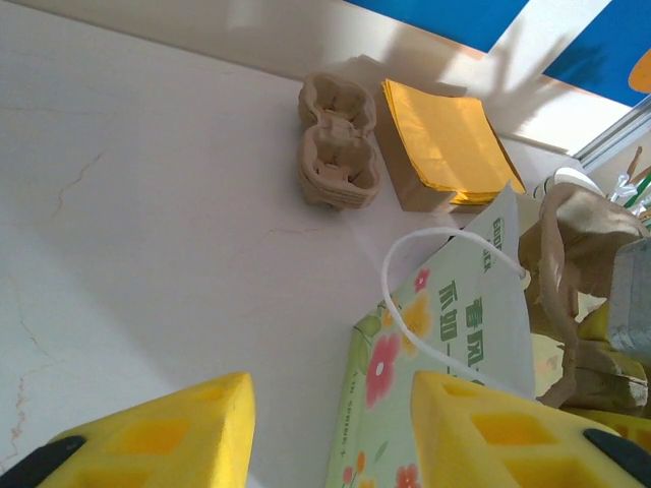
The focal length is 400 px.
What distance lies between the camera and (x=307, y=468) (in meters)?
0.368

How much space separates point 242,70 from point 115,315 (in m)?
0.419

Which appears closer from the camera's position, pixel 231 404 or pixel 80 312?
pixel 231 404

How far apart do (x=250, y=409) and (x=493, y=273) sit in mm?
163

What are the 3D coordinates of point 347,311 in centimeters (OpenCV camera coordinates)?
(2.5, 8.0, 46.8)

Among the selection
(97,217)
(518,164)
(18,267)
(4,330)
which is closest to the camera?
(4,330)

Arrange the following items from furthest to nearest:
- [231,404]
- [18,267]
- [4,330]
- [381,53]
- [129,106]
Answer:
[381,53], [129,106], [18,267], [4,330], [231,404]

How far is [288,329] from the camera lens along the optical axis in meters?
0.429

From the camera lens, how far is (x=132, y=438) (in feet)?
0.223

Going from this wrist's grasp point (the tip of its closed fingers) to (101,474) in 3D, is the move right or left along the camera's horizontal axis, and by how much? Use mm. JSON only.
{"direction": "left", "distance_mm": 35}

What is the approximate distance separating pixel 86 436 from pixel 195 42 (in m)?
0.658

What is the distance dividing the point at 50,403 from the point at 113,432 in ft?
1.088

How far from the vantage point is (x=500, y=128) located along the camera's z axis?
0.826 meters

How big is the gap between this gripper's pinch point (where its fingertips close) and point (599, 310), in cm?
18.5

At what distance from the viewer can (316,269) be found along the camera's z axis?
18.92 inches

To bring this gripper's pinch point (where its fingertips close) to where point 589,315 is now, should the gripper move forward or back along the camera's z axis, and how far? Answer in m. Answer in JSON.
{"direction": "forward", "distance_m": 0.121}

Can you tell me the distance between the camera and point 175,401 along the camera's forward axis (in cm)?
7.6

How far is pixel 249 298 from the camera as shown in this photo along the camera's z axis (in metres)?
0.431

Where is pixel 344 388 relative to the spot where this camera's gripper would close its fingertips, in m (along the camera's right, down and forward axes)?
(0.017, 0.115, 0.317)

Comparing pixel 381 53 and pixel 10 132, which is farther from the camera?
pixel 381 53

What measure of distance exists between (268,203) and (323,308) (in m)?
0.149

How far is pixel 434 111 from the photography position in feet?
2.140

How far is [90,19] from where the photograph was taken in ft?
1.839

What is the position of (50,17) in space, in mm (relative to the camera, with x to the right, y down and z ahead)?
(-366, -300, 526)

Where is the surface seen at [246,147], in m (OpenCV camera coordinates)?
(-0.107, -0.128, 0.537)

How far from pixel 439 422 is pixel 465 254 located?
0.627ft

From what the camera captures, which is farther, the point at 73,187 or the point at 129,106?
the point at 129,106
